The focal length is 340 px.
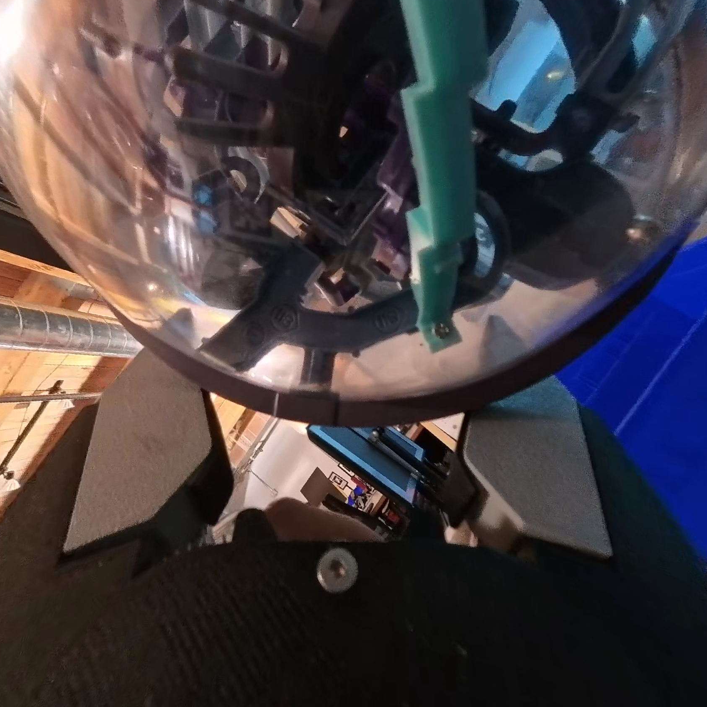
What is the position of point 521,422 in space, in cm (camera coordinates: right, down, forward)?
(3.9, 1.6, 8.1)

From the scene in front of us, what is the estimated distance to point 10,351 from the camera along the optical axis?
6.861ft

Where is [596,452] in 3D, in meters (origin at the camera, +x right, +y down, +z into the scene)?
(0.051, 0.021, 0.075)

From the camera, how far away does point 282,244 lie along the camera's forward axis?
6.2cm

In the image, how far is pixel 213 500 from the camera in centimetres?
7.2

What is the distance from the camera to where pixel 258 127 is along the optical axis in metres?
0.05

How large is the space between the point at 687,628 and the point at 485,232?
6.7 centimetres

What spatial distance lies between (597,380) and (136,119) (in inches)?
20.89

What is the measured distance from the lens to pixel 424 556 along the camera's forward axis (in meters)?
0.05

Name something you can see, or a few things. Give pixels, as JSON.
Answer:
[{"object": "dark seam band", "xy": [331, 405]}]

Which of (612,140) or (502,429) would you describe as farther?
(502,429)

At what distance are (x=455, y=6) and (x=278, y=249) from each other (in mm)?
42

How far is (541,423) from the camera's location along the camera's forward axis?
0.266 ft

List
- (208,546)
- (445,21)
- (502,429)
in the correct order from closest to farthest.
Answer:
(445,21) → (208,546) → (502,429)

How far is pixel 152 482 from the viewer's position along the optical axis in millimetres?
66

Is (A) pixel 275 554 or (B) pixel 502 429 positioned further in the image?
(B) pixel 502 429

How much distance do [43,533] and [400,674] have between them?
0.06 meters

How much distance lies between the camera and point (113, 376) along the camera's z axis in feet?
10.89
